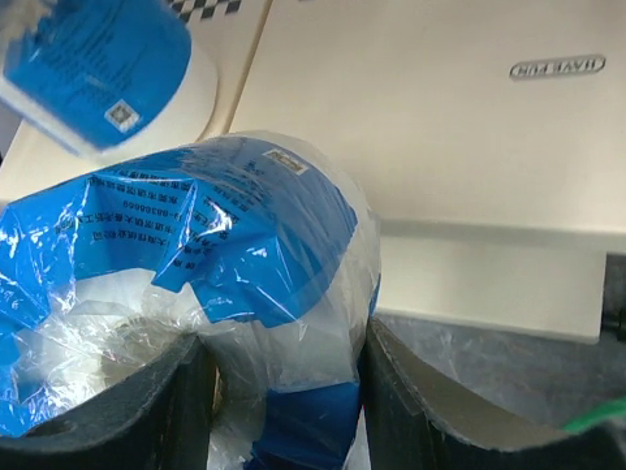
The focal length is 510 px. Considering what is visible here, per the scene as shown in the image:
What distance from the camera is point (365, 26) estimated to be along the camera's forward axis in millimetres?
320

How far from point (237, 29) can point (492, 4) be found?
173 millimetres

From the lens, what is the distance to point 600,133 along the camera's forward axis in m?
0.232

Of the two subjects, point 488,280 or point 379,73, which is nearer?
point 379,73

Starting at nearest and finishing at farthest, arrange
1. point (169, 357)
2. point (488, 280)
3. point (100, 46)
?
point (169, 357)
point (100, 46)
point (488, 280)

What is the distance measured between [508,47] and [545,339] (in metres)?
0.252

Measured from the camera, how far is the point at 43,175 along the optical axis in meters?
0.395

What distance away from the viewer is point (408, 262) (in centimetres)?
46.7

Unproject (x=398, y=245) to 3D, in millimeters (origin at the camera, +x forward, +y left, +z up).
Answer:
(477, -79, -10)

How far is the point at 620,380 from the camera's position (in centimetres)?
38.8

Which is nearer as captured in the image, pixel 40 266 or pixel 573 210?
pixel 40 266

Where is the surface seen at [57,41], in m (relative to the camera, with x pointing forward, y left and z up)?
(0.252, 0.127, 0.097)

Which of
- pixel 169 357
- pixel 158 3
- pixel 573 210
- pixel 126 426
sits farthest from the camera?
pixel 158 3

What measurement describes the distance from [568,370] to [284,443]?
358 millimetres

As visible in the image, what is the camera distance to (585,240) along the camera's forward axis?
223mm

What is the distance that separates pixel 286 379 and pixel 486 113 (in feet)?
0.647

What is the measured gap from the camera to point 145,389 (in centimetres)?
8.9

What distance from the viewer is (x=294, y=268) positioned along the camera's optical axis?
11.0 cm

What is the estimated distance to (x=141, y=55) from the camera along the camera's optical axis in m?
0.283

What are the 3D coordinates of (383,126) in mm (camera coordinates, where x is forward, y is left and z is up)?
(284, -38, 59)

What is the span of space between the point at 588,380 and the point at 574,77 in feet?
0.837

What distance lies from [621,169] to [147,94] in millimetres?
244

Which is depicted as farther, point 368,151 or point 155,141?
point 155,141
